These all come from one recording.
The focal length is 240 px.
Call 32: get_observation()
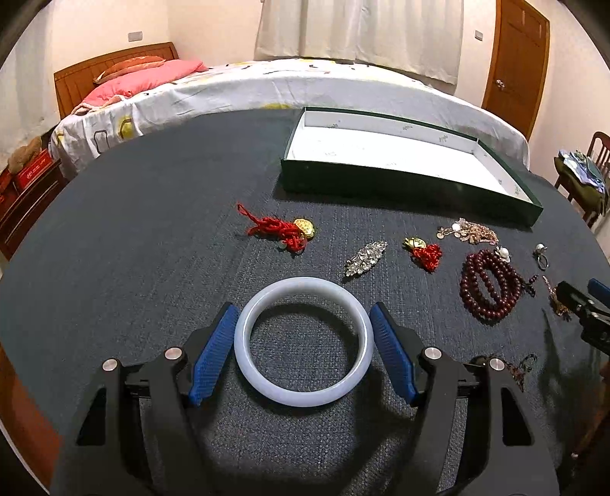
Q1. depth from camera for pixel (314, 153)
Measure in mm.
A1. 282 millimetres

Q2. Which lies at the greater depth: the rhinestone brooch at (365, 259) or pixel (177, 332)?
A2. The rhinestone brooch at (365, 259)

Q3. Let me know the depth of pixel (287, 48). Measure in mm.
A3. 1378 millimetres

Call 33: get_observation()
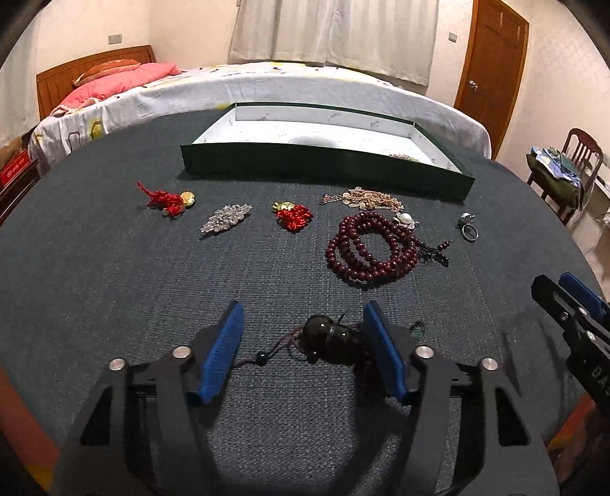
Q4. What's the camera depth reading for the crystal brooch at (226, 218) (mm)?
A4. 170 millimetres

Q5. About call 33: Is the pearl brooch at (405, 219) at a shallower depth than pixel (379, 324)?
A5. No

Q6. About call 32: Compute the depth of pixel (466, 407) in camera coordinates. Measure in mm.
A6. 91 millimetres

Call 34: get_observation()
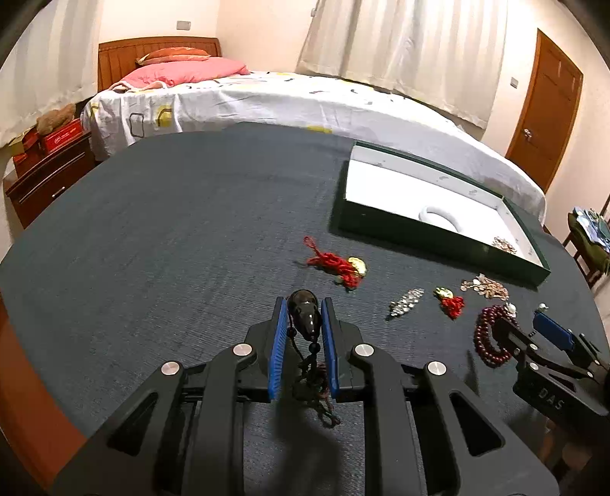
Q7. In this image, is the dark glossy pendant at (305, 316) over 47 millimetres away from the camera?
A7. Yes

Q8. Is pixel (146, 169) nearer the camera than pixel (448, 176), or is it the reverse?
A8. Pixel (146, 169)

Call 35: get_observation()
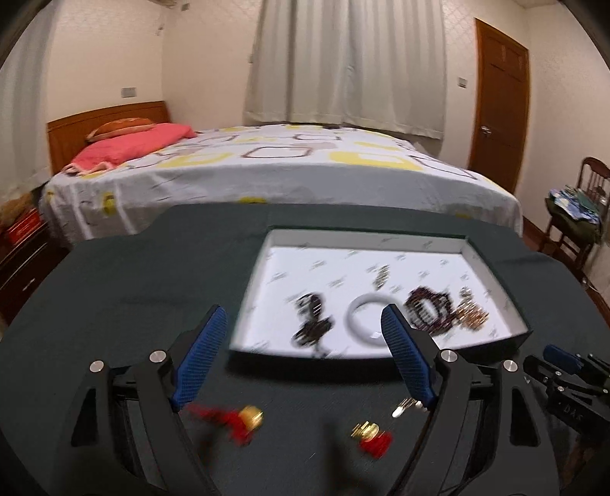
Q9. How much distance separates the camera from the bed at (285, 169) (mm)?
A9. 562 millimetres

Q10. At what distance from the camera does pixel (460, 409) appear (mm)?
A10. 45 millimetres

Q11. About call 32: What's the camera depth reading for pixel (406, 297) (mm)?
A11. 147 millimetres

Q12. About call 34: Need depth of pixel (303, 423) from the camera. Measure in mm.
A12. 112 millimetres

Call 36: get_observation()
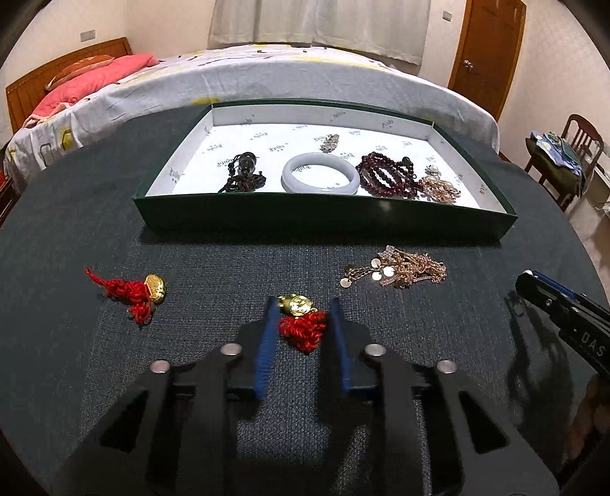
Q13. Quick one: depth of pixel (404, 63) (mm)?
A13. 1387 millimetres

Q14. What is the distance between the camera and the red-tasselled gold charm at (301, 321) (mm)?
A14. 118 millimetres

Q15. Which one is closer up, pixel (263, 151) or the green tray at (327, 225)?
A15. The green tray at (327, 225)

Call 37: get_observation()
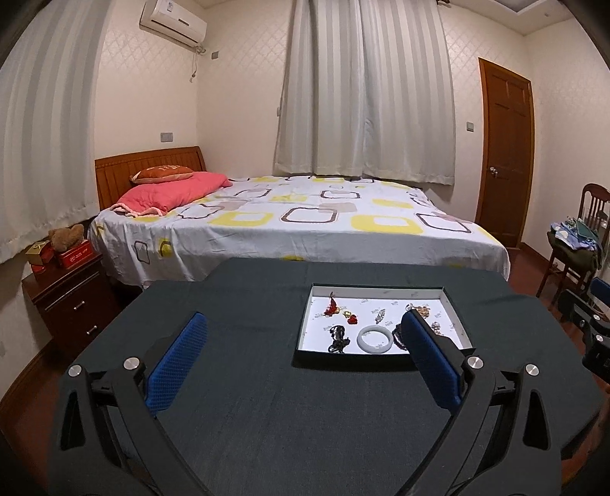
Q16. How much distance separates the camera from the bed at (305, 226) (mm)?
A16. 852 millimetres

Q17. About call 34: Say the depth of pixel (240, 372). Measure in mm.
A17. 67 millimetres

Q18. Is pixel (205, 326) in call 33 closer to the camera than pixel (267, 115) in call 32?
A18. Yes

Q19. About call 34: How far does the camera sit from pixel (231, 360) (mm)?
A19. 67 millimetres

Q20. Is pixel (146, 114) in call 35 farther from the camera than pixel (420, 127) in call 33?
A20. Yes

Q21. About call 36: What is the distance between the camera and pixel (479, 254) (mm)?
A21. 170 millimetres

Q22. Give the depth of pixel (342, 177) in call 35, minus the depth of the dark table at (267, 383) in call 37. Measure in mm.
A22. 220 millimetres

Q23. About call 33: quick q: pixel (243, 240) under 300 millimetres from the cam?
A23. Yes

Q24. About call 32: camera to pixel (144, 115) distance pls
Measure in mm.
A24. 558 millimetres

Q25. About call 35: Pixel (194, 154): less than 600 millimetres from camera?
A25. No

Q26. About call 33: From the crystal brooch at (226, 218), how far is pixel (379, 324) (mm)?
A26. 130 millimetres

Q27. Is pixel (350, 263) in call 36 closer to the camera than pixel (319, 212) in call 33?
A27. Yes

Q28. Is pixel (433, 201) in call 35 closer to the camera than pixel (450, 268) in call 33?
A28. No

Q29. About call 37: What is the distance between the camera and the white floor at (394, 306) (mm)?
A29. 508 millimetres

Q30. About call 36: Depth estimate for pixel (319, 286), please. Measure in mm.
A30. 142 millimetres

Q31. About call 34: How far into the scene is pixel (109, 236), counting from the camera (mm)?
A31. 194 millimetres

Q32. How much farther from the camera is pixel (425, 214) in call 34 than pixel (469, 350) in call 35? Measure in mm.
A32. 114 millimetres

